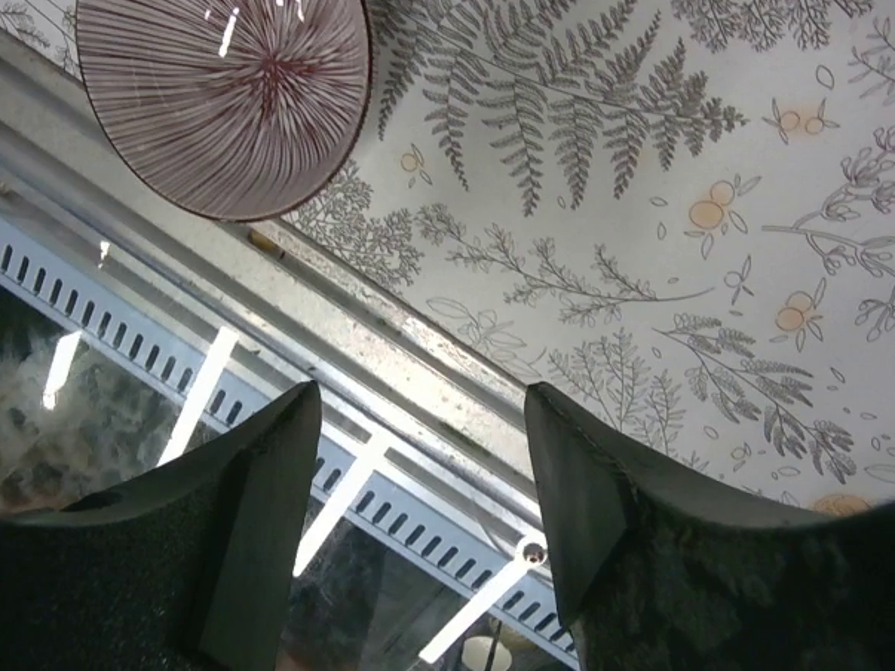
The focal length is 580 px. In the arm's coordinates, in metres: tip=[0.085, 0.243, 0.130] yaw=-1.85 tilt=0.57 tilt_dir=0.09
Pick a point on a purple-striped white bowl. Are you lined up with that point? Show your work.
Purple-striped white bowl: pixel (227, 69)
Where the gripper would land: (490, 271)
Error right in the image: about -0.110 m
Error up in the image: about 0.087 m
Image right, in the arm's axes = (cos(yaw), sin(yaw)) = (cos(-1.85), sin(-1.85)) = (-0.276, -0.961)
Image up, in the arm's axes = (-sin(yaw), cos(yaw)) = (0.961, -0.276)
Move = error right * image right + error up * image up = -0.110 * (-0.276, -0.961) + 0.087 * (0.961, -0.276) = (0.114, 0.082) m
Target = tip + move = (0.085, 0.243) + (0.114, 0.082) = (0.199, 0.325) m
Length of the move = sqrt(0.114^2 + 0.082^2) = 0.140 m
Lined up (within 0.02 m)? 0.140 >= 0.02, so no
